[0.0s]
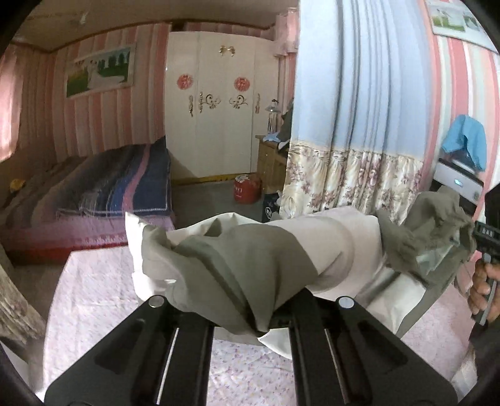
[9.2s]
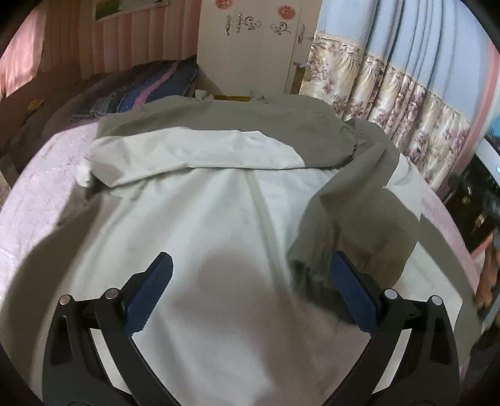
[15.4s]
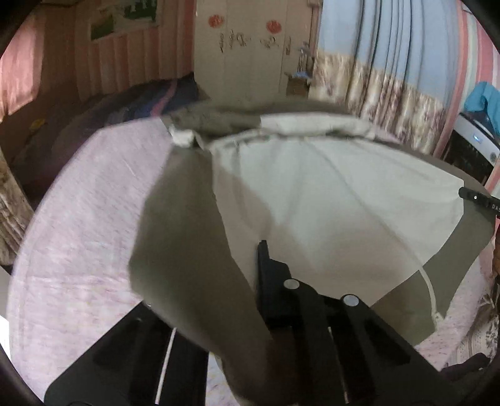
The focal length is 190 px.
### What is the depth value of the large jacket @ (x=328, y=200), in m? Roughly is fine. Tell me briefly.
Looks like 0.2 meters.

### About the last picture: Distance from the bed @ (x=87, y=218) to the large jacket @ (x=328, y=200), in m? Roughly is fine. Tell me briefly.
0.3 meters or so.

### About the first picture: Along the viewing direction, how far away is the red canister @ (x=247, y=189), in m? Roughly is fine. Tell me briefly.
The depth is 2.2 meters.

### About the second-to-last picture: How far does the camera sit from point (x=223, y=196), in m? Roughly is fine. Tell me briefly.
About 0.2 meters.

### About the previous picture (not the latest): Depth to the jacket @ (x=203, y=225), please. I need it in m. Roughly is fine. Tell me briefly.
0.2 meters.

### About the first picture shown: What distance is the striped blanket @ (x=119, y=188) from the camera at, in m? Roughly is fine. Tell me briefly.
1.2 meters or so.

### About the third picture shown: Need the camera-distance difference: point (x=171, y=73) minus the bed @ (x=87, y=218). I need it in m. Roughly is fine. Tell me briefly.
It's 2.2 meters deeper.

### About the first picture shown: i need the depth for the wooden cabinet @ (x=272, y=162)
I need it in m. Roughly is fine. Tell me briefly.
Approximately 2.0 meters.

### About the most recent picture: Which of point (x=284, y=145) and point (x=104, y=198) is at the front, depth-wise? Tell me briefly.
It's point (x=104, y=198).

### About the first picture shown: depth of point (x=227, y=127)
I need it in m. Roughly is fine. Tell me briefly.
Looks like 2.5 meters.

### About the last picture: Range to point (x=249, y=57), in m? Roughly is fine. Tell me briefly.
I'd say 2.1 meters.

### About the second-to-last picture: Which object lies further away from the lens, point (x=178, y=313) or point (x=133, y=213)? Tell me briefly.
Point (x=133, y=213) sits farther back.

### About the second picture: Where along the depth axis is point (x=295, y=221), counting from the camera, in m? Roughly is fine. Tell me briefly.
Roughly 0.2 meters from the viewpoint.

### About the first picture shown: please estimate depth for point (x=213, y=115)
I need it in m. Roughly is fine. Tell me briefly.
Estimated at 2.4 meters.

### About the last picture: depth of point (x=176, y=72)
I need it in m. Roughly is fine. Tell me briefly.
Its depth is about 2.4 meters.

